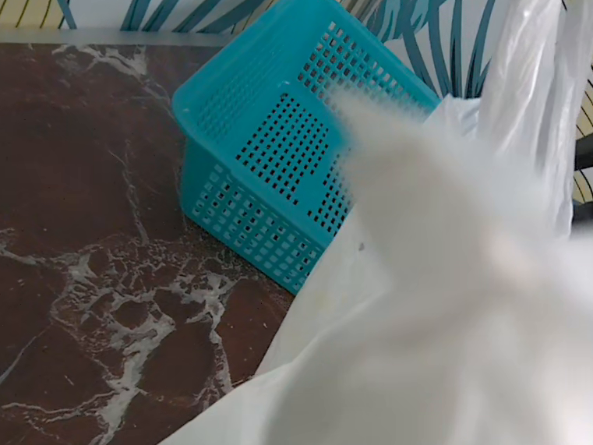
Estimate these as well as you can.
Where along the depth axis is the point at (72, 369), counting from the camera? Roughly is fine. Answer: Maybe 36 centimetres.
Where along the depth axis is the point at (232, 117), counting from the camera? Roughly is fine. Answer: Maybe 56 centimetres.
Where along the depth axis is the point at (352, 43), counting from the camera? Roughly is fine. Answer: Maybe 67 centimetres.
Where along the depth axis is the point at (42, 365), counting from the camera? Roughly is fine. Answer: Maybe 36 centimetres.
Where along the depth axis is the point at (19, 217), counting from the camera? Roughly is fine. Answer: Maybe 41 centimetres.
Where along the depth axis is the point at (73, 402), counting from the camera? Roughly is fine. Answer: Maybe 35 centimetres.
